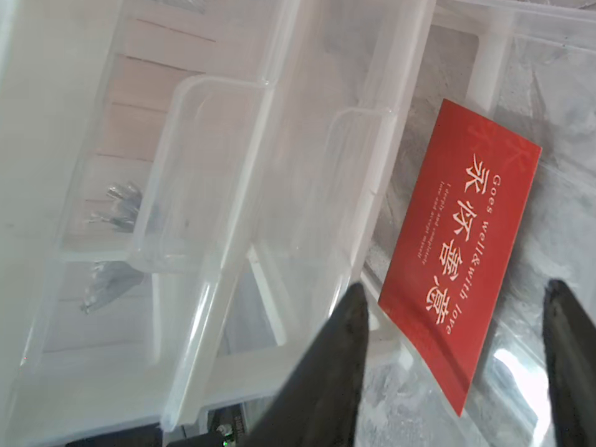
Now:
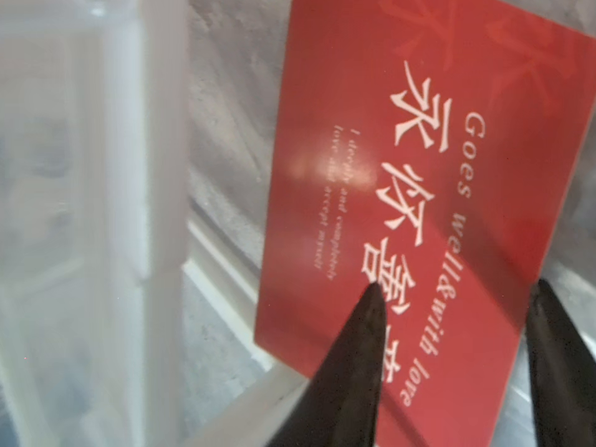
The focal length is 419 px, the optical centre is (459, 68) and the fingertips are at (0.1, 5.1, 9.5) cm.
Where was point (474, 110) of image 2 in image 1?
[497, 174]
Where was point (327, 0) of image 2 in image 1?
[444, 126]
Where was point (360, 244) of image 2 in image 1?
[440, 243]
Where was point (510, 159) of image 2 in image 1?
[506, 196]
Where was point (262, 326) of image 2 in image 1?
[384, 294]
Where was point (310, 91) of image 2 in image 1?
[434, 166]
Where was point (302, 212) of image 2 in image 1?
[418, 226]
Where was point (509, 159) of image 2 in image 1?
[506, 196]
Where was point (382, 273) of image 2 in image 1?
[448, 259]
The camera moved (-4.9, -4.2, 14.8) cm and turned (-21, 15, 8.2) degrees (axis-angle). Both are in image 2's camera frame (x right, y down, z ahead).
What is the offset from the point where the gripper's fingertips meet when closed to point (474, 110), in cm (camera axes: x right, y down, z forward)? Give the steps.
In image 1: (497, 174)
Lens distortion: small, but non-square pixels can throw off triangulation
Estimated depth ~ 10.4 cm
Right of the camera = (x - centre x) * depth / focal length = (474 - 459) * 10.4 / 419 = 0.4 cm
Down from the camera = (y - centre y) * depth / focal length = (110 - 68) * 10.4 / 419 = 1.0 cm
From the fingertips = (right, down, depth) - fingertips = (0.4, 1.0, 10.4) - (0.1, 5.1, 9.5) = (0.3, -4.1, 0.9) cm
If I closed now, would that point be between the fingertips? no
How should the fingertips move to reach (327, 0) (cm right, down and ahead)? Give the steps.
In image 1: (444, 126)
Lens distortion: small, but non-square pixels can throw off triangulation
Estimated depth ~ 12.0 cm
Right of the camera = (x - centre x) * depth / focal length = (327 - 459) * 12.0 / 419 = -3.8 cm
Down from the camera = (y - centre y) * depth / focal length = (0 - 68) * 12.0 / 419 = -1.9 cm
From the fingertips = (right, down, depth) - fingertips = (-3.8, -1.9, 12.0) - (0.1, 5.1, 9.5) = (-3.9, -7.0, 2.5) cm
If I closed now, would that point be between the fingertips? no
